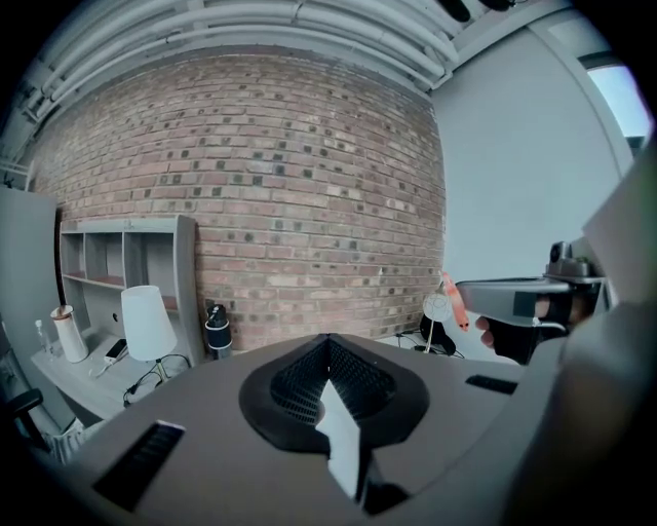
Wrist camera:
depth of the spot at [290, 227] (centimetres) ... 61
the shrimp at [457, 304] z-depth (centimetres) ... 11
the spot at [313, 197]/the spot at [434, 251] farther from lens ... spot at [434, 251]
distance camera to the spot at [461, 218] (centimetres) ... 78
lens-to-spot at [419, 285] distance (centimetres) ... 85
